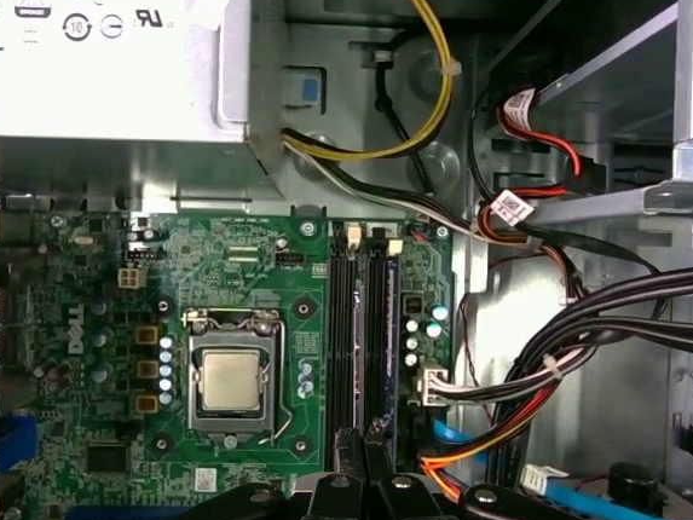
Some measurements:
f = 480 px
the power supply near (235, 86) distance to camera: 11.4 centimeters
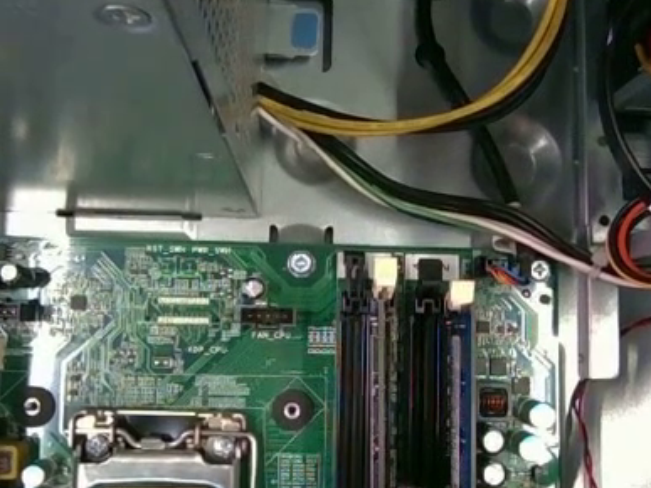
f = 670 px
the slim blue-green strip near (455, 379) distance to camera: 18.0 centimeters
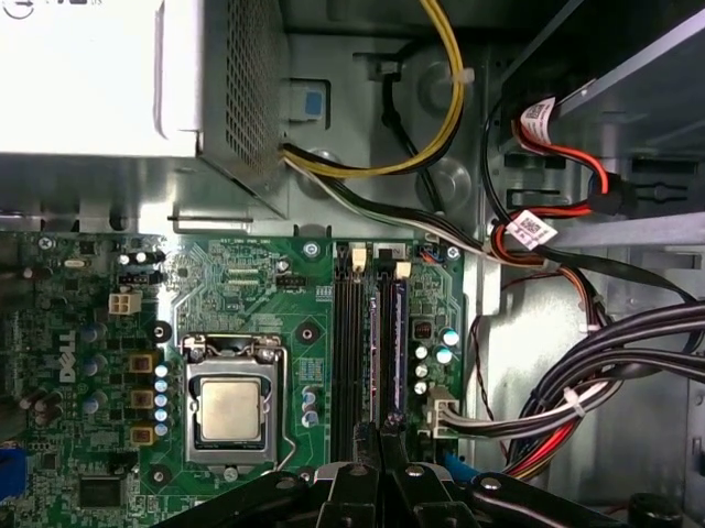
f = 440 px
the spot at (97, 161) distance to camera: 8.5 centimeters
